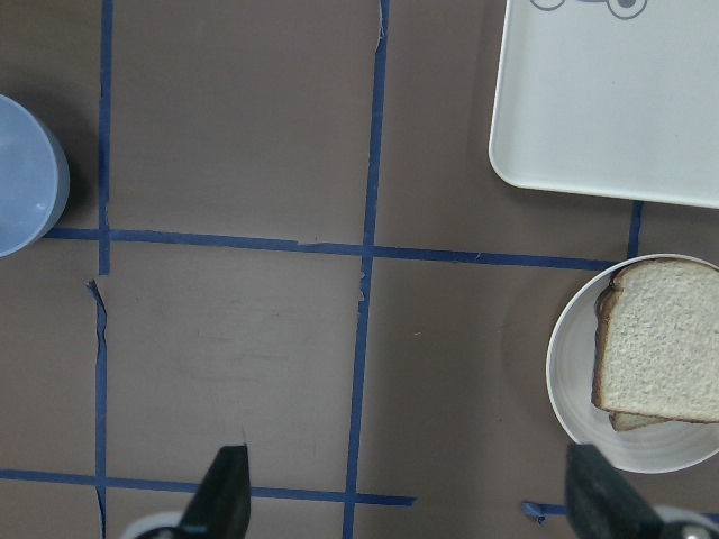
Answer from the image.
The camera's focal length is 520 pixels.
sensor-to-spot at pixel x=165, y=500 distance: 20 inches.
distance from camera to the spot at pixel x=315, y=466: 19 inches.
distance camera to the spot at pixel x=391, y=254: 19 inches.
